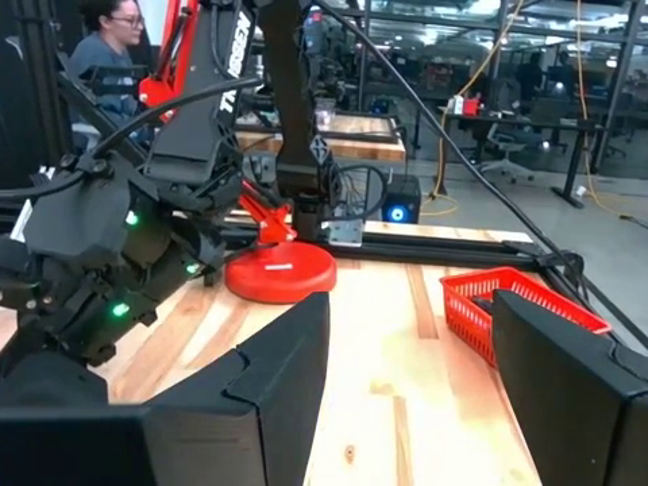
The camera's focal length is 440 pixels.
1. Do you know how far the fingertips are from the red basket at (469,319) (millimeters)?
About 375 mm
